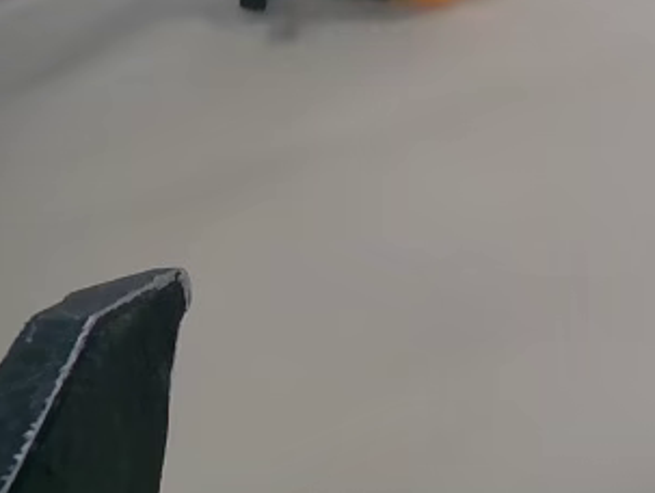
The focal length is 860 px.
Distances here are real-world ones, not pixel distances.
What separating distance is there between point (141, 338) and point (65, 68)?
318 millimetres

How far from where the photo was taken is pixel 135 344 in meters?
0.08

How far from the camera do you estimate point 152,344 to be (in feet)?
0.29

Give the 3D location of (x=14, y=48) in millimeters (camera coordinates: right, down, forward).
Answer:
(-139, -89, 389)

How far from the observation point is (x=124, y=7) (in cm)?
40.5

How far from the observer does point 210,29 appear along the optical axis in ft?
1.28

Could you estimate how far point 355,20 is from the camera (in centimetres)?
38.8

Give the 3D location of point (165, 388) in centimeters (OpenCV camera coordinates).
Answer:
(-1.7, 1.5, 9.4)

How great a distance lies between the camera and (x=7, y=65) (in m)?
0.38

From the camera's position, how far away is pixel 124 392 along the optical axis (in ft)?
0.27

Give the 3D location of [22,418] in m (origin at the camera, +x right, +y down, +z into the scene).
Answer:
(-0.023, 0.013, 0.067)

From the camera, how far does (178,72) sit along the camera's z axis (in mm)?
370

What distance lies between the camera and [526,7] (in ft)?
1.27
